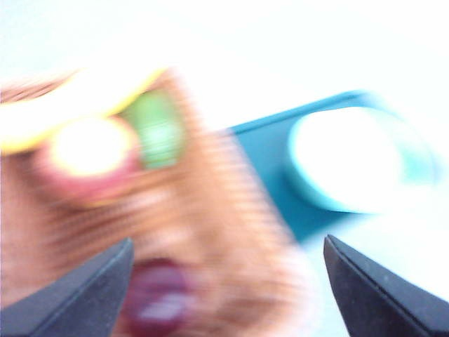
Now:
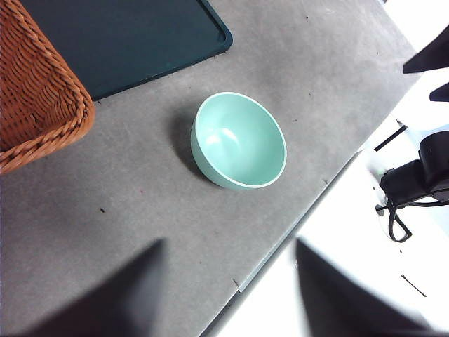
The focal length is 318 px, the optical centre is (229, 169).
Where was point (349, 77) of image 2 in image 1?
out of view
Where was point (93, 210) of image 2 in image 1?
out of view
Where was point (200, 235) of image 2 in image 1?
out of view
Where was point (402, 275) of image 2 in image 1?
out of view
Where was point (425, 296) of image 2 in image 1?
out of view
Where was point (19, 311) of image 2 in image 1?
out of view
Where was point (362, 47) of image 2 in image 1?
out of view
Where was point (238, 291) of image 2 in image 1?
out of view
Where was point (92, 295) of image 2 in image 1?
on the gripper
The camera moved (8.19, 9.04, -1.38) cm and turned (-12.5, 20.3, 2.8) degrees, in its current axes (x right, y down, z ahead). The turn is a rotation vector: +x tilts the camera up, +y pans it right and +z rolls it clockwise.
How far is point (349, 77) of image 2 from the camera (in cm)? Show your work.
In image 1: out of view, so can't triangulate
Depth by eye ≈ 63.2 cm
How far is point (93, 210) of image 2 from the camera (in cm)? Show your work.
In image 1: out of view, so can't triangulate
Depth by eye ≈ 30.5 cm
